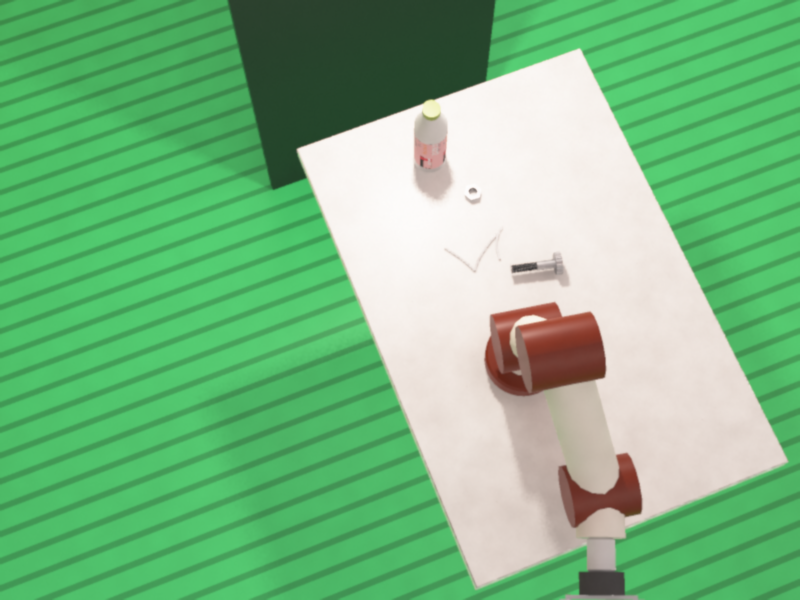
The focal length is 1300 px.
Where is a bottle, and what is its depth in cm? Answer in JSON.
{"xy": [430, 138], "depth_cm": 210.4}
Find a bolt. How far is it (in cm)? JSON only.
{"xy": [541, 265], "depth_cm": 213.6}
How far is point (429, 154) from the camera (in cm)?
215.6
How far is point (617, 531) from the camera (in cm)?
187.7
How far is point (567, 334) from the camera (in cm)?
171.0
